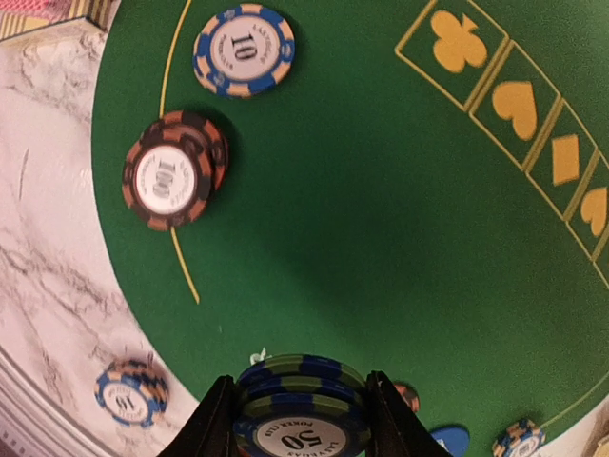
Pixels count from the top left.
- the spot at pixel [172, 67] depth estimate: 126mm
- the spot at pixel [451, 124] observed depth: 134mm
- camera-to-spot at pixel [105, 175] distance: 134mm
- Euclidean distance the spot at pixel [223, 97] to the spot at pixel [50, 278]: 134mm
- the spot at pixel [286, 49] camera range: 117mm
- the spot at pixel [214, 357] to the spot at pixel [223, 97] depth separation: 22mm
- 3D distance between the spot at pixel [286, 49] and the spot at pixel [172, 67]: 51mm
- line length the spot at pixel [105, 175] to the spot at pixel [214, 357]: 103mm
